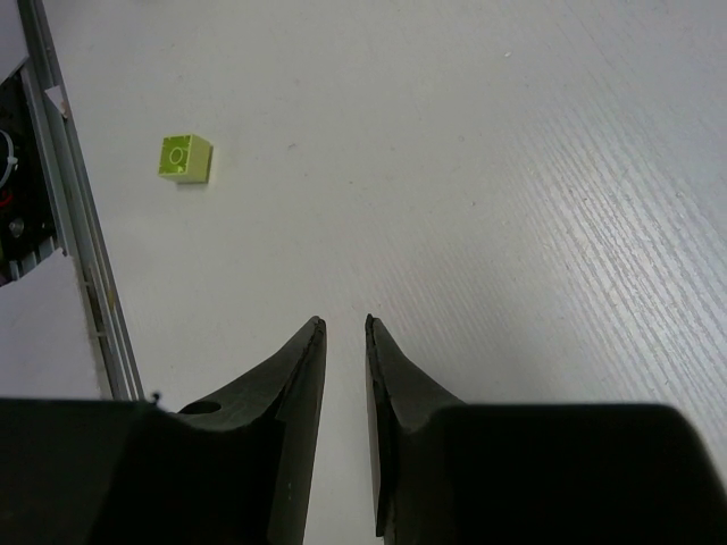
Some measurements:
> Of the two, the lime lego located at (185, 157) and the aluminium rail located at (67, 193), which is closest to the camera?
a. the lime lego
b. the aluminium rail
a. the lime lego
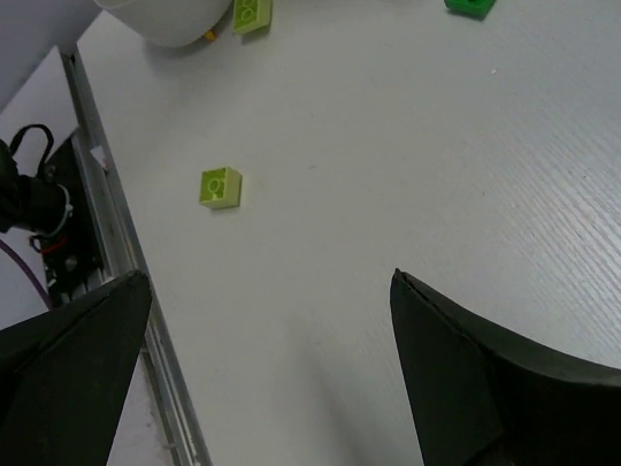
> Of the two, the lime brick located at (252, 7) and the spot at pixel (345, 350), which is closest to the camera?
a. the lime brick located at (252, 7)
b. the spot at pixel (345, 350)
b. the spot at pixel (345, 350)
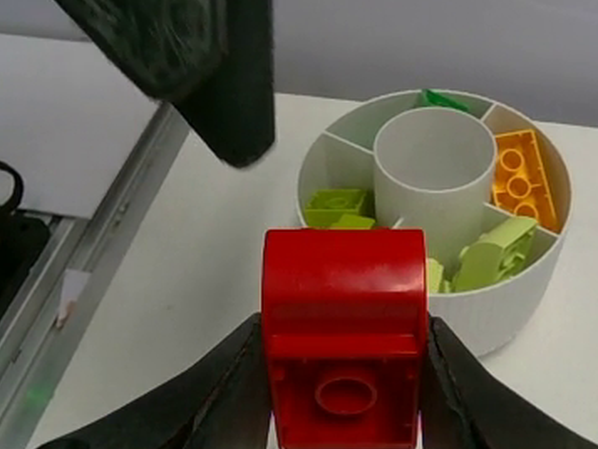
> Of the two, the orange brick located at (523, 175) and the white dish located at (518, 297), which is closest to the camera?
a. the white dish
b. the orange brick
a. the white dish
